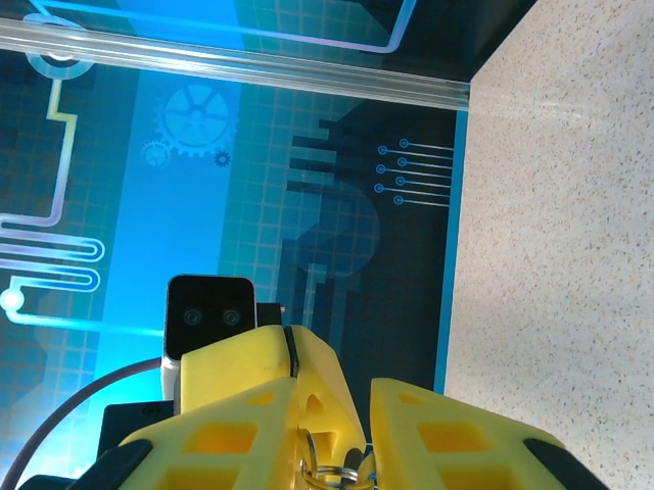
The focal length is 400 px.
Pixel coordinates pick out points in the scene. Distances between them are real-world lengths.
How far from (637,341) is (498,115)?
1.244 feet

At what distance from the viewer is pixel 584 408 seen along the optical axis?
33.1 centimetres

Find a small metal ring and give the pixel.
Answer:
[332, 475]

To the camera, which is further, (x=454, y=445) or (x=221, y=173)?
(x=221, y=173)

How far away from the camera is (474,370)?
0.548 m

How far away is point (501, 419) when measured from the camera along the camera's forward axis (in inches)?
2.78

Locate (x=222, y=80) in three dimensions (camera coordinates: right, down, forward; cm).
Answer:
(-19.9, -31.8, 74.7)

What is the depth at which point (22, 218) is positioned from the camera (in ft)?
2.308

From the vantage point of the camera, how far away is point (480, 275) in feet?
1.855

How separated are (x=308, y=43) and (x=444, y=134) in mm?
301

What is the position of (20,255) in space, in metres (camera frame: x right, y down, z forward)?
(-0.543, 0.012, 0.699)

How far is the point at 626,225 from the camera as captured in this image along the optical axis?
1.017 feet

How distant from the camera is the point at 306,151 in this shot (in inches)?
29.49

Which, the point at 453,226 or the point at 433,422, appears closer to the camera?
the point at 433,422

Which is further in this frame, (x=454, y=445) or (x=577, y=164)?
(x=577, y=164)

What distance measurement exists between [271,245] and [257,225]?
0.046 metres

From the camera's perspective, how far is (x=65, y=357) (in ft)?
2.269

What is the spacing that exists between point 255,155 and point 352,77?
0.230 metres
